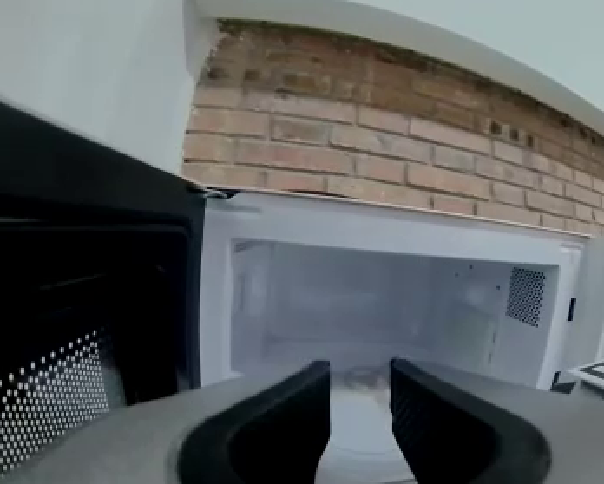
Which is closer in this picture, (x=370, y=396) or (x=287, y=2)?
(x=370, y=396)

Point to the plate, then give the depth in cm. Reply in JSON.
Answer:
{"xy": [361, 431], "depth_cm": 21.6}

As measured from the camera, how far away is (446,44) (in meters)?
0.41

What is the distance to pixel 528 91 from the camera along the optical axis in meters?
0.46

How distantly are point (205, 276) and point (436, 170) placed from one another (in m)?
0.55

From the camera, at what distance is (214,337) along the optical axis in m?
0.17

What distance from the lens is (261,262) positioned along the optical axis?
0.40 m

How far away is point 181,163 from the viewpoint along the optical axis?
1.710ft

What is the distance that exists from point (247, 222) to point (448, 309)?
1.124 ft

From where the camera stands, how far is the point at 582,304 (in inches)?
6.27

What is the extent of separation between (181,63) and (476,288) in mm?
647

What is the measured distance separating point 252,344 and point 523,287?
350mm

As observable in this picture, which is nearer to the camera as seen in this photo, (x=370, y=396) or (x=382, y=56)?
(x=370, y=396)

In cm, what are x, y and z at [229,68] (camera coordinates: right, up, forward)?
(-17.1, 37.5, 51.6)

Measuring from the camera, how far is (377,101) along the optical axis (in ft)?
1.72

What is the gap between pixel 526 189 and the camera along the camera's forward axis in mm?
533

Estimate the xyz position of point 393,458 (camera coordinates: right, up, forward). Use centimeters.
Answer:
(7.0, -19.2, 18.2)

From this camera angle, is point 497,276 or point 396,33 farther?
point 396,33
